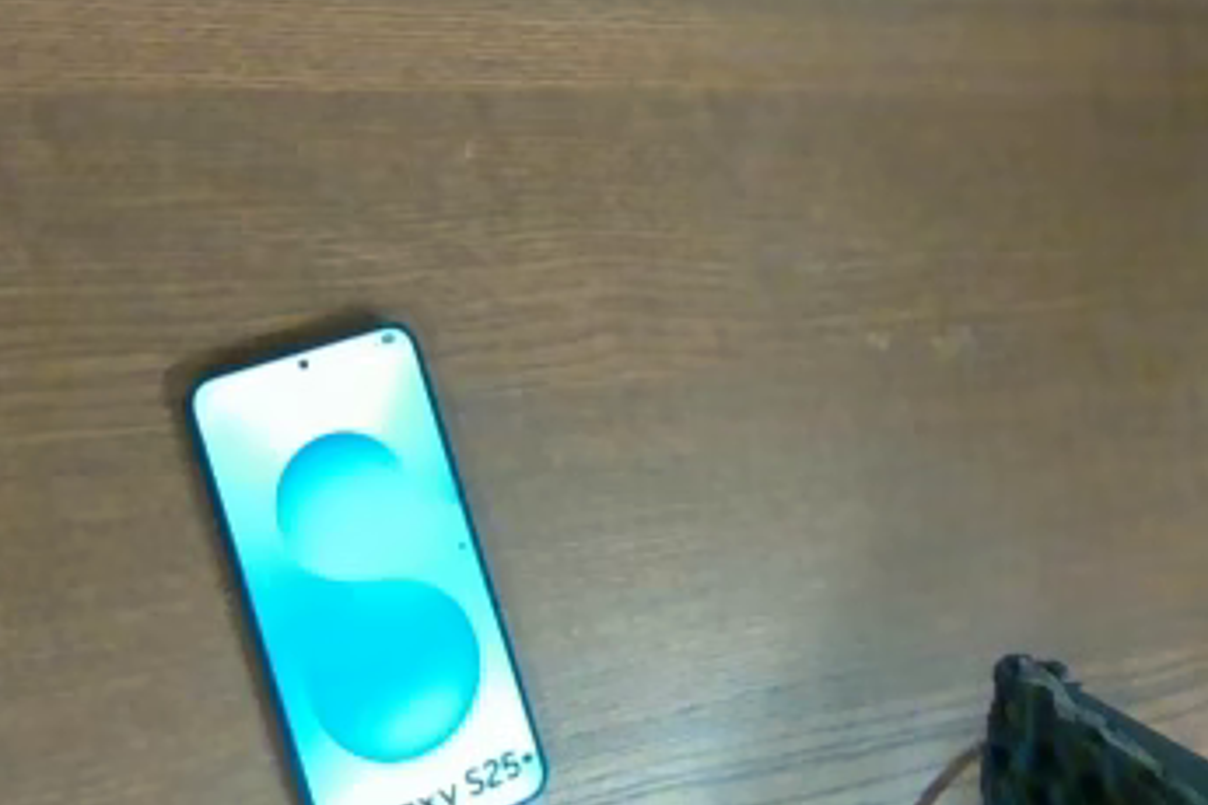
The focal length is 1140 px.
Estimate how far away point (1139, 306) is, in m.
0.505
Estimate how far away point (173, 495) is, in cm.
34.2
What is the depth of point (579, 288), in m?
0.402
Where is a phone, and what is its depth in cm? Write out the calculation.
Pixel: (390, 670)
Endpoints: (258, 635), (486, 566)
Span in the image = sqrt((486 - 258)^2 + (635 - 566)^2) = 238 px
Physical span ≈ 7.4 cm
Distance = focal length * physical span / span in the image = 1140 * 7.4 / 238 = 35.4 cm
